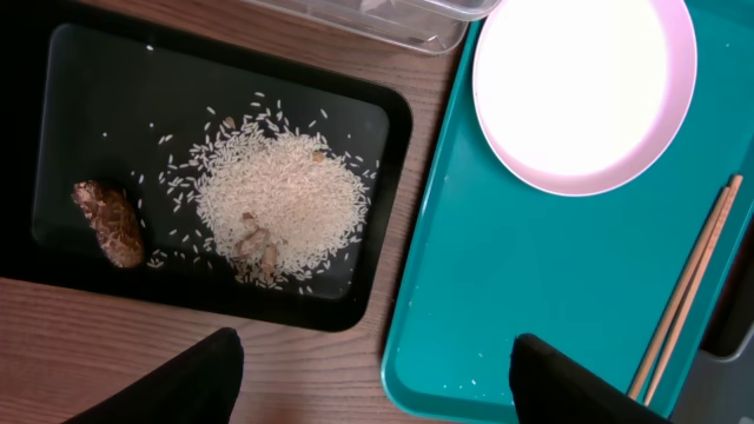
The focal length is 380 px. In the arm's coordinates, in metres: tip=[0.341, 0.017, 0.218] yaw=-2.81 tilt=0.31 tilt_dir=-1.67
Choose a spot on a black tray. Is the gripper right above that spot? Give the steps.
Black tray: pixel (121, 86)
Going straight down, the gripper lands at: (340, 208)
Offset right in the picture ≈ -0.158 m
Offset up in the picture ≈ 0.090 m
Picture right, in the arm's axes = (cos(yaw), sin(yaw)) = (cos(-2.81), sin(-2.81)) = (-0.946, -0.326)
Picture up, in the arm's axes = (-sin(yaw), cos(yaw)) = (0.326, -0.946)
Move = offset right × picture right + offset up × picture up = -0.158 × (-0.946, -0.326) + 0.090 × (0.326, -0.946) = (0.179, -0.034) m
New position = tip + move = (0.341, 0.017) + (0.179, -0.034) = (0.520, -0.017) m
Length of the move = √(0.179² + (-0.034)²) = 0.182 m
Lined up (within 0.02 m)? 0.182 ≥ 0.02, so no
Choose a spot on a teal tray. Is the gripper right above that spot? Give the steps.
Teal tray: pixel (548, 265)
Going straight down, the gripper lands at: (340, 208)
Offset right in the picture ≈ 0.189 m
Offset up in the picture ≈ -0.054 m
Picture right, in the arm's axes = (cos(yaw), sin(yaw)) = (cos(-2.81), sin(-2.81)) = (-0.946, -0.326)
Picture up, in the arm's axes = (-sin(yaw), cos(yaw)) = (0.326, -0.946)
Move = offset right × picture right + offset up × picture up = 0.189 × (-0.946, -0.326) + (-0.054) × (0.326, -0.946) = (-0.196, -0.011) m
New position = tip + move = (0.341, 0.017) + (-0.196, -0.011) = (0.145, 0.006) m
Length of the move = √((-0.196)² + (-0.011)²) = 0.196 m
Lined up (within 0.02 m)? 0.196 ≥ 0.02, so no
